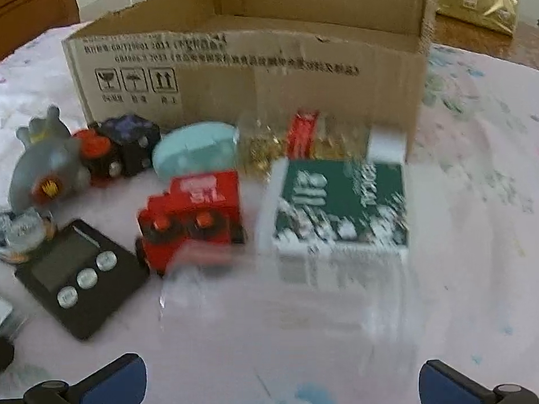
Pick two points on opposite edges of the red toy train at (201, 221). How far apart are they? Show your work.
Actual size ≈ 4.8 cm
Opposite edges: (141, 229), (240, 217)
Size in the image = √((240 − 141)² + (229 − 217)²) = 100 px
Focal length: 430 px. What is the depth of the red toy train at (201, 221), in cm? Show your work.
Depth = focal length × actual size / size in the image = 430 × 4.8 / 100 = 20.6 cm
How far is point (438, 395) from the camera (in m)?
0.113
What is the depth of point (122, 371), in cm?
11.3
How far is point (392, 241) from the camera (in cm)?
16.4
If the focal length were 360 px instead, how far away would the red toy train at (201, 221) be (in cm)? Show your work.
Depth = focal length × actual size / size in the image = 360 × 4.8 / 100 = 17.3 cm
